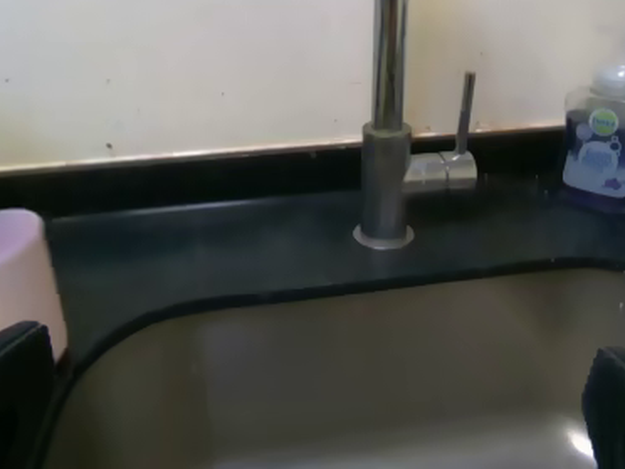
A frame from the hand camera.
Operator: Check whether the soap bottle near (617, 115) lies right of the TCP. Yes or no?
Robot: Yes
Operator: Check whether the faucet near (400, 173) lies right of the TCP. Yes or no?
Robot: Yes
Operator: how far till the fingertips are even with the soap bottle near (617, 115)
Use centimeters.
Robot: About 35.5cm, forward only.
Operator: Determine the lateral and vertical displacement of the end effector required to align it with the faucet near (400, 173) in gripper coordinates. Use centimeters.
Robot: Go 5.5cm right and 11.8cm down.
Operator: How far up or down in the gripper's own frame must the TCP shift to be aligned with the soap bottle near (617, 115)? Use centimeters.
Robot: You'd move 9.7cm down.
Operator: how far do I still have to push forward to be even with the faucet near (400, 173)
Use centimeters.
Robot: Around 28.9cm forward.
